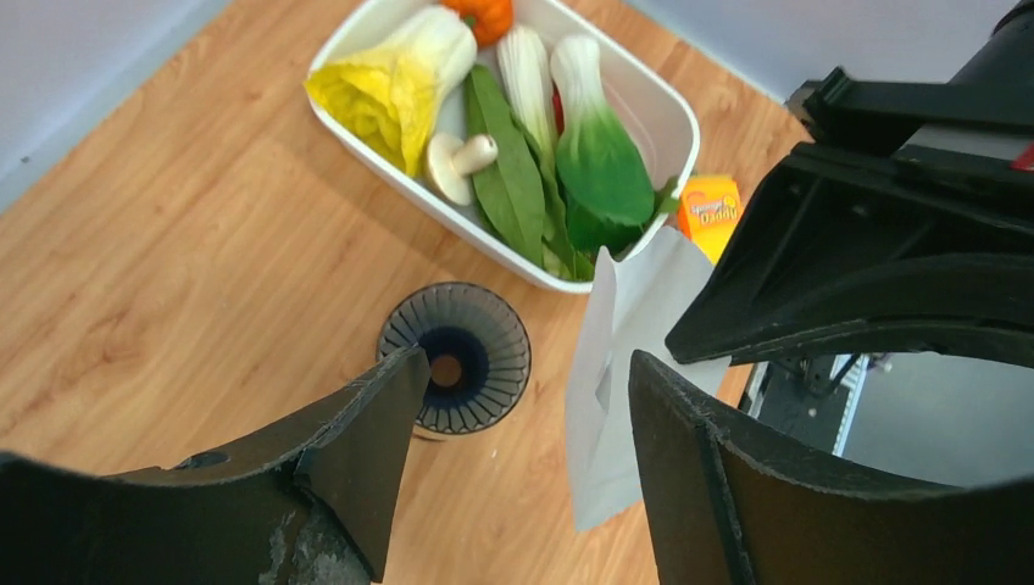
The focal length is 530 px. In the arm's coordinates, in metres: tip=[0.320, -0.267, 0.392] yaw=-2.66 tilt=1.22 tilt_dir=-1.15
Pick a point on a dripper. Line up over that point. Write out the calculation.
Dripper: at (454, 357)
Going straight down, the gripper lands at: (464, 422)
Error right in the image ≈ -0.005 m
Error up in the image ≈ 0.053 m
Image right, in the arm's axes = (cos(yaw), sin(yaw)) = (cos(-2.66), sin(-2.66)) = (-0.886, -0.463)
Image up, in the arm's axes = (-sin(yaw), cos(yaw)) = (0.463, -0.886)
Move = error right · image right + error up · image up = -0.005 · (-0.886, -0.463) + 0.053 · (0.463, -0.886) = (0.029, -0.045) m
New position = tip + move = (0.320, -0.267) + (0.029, -0.045) = (0.349, -0.312) m
Length of the move = √(0.029² + (-0.045)²) = 0.054 m
Already lined up (within 0.02 m)? 0.054 ≥ 0.02, so no
